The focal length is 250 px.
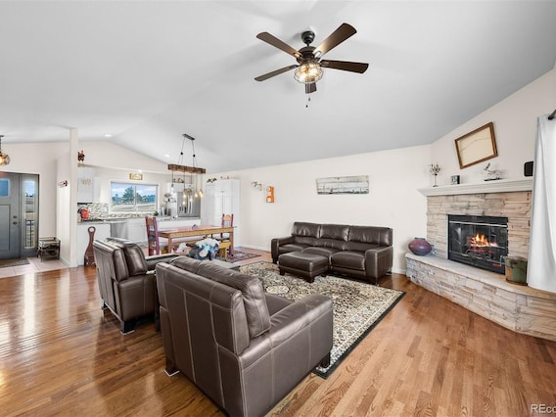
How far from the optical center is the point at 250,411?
1.36 meters

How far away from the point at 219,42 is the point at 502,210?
399 cm

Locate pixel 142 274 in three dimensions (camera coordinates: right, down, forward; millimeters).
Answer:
(-1469, 716, 2695)

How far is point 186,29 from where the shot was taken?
8.14 feet

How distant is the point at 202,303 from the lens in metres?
1.44

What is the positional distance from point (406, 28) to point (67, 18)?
9.99ft

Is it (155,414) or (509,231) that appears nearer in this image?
(155,414)

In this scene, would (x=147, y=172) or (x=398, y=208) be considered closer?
(x=398, y=208)

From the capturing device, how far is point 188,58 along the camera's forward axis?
9.77ft

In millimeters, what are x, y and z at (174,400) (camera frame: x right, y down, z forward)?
(-703, 1311, 1691)

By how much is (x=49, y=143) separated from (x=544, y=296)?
9.56 m

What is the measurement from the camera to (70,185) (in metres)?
5.35

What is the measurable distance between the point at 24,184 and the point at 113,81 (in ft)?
15.5

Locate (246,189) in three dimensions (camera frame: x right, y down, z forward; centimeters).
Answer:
(-98, -60, 768)

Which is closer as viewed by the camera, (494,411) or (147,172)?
(494,411)

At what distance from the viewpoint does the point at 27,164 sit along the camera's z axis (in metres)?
5.96

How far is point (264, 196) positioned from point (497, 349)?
5768mm

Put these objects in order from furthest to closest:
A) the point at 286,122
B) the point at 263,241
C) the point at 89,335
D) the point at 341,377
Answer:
1. the point at 263,241
2. the point at 286,122
3. the point at 89,335
4. the point at 341,377

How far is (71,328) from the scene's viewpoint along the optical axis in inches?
106

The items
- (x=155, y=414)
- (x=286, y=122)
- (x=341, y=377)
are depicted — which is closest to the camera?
(x=155, y=414)

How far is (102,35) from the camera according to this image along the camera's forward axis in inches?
95.2

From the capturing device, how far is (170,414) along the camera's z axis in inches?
62.1

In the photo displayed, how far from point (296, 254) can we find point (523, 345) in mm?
2995
